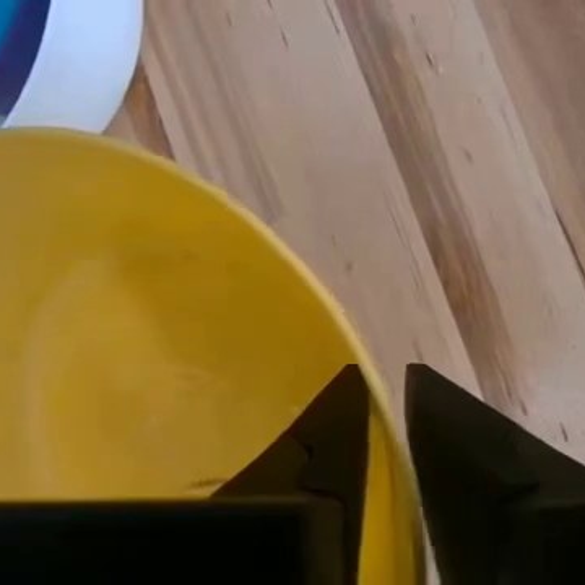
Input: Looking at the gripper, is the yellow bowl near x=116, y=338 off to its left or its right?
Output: left
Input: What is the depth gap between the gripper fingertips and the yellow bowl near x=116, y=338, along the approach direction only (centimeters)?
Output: 2.6cm
